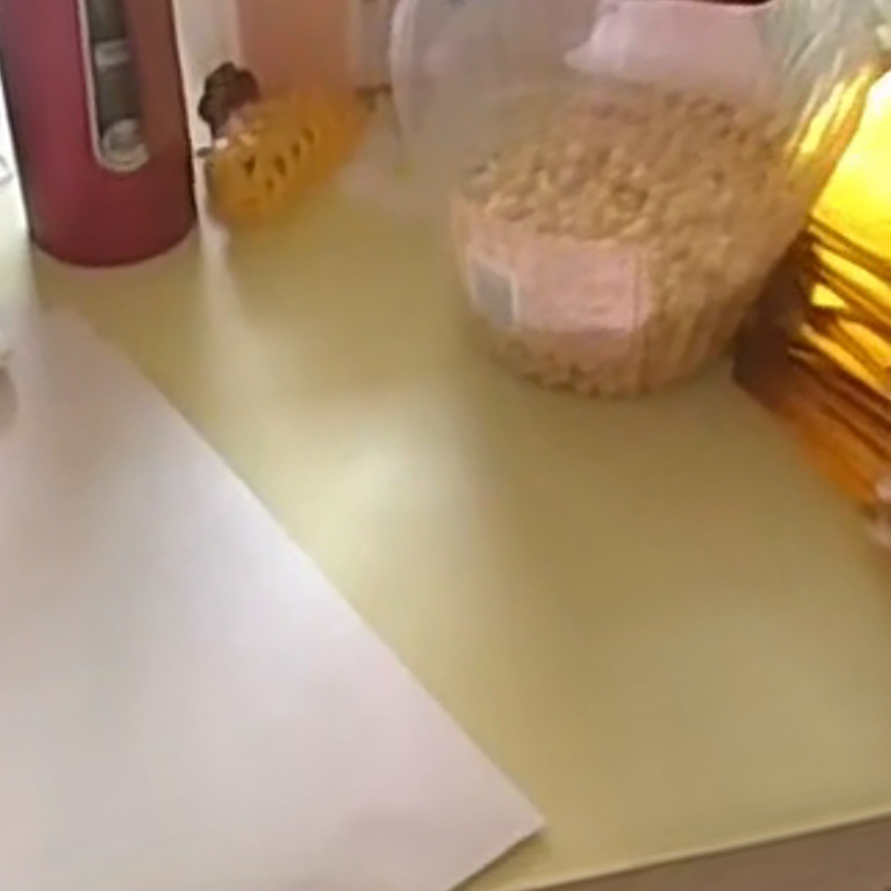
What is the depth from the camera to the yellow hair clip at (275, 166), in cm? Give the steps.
Opposite edges: (214, 217), (357, 96)
Actual span parallel to the image plane ≈ 7.6 cm
Span in pixels = √((357 − 214)² + (217 − 96)²) = 187 px
Focal length ≈ 1670 px
Distance from the camera = focal length × actual span ÷ span in pixels = 1670 × 7.6 ÷ 187 = 67.9 cm
